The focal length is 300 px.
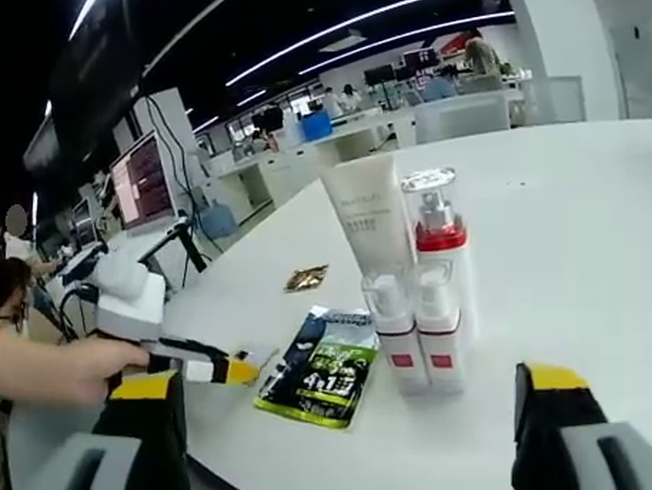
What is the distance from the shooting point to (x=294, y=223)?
759mm

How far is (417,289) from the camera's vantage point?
18.1 centimetres

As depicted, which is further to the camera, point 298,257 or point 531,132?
point 531,132

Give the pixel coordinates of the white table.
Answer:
(608, 269)

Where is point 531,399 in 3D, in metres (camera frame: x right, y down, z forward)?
(0.064, 0.050, 0.069)

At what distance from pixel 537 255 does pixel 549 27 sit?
2489 mm

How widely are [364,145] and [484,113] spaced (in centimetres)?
270.3

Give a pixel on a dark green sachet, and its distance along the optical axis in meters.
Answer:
(318, 366), 0.294 meters

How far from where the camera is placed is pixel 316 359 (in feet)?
0.998

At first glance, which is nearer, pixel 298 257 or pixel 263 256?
pixel 298 257

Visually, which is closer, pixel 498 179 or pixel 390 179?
pixel 390 179

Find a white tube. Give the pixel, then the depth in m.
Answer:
(367,216), 0.218 m

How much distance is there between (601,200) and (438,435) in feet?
1.445

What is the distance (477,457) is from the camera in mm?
152

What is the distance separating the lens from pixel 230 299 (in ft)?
1.697

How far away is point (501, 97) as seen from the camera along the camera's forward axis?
923mm

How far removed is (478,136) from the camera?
3.013 feet

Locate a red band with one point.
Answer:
[442, 239]

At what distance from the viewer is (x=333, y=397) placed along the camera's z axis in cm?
25.2

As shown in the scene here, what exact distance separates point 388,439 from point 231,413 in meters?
0.171

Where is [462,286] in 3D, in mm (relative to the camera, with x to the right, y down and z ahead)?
(98, 30, 199)
